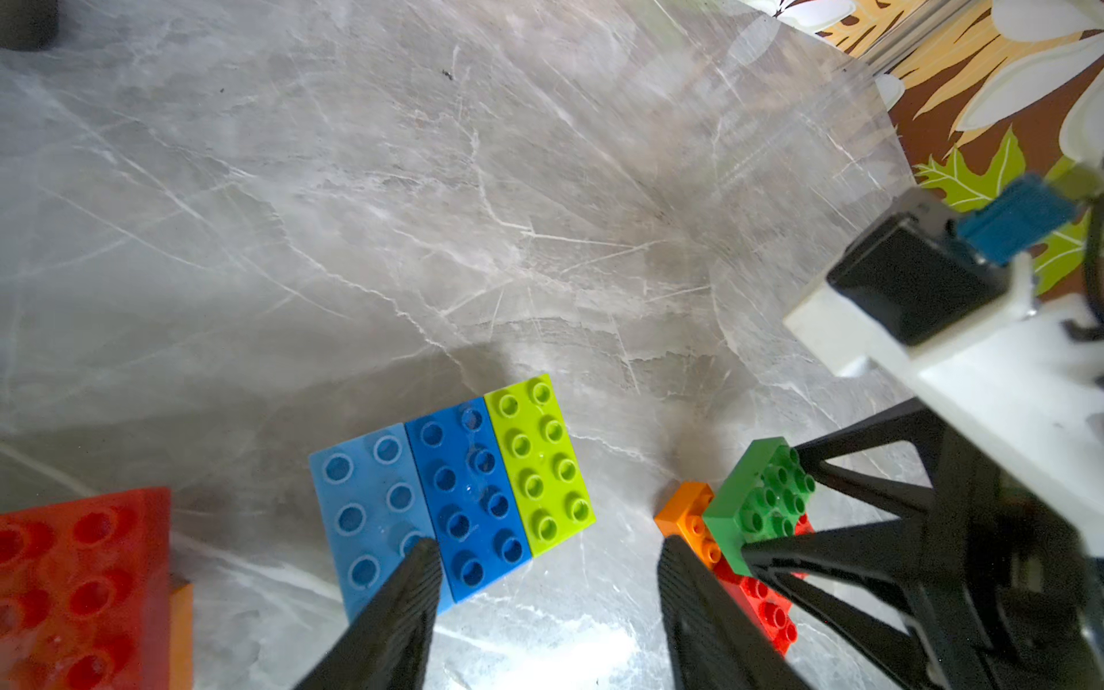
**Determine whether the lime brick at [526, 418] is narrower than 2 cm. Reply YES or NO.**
NO

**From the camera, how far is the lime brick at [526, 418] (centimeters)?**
approx. 16.5 cm

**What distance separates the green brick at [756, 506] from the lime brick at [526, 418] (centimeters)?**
approx. 12.4 cm

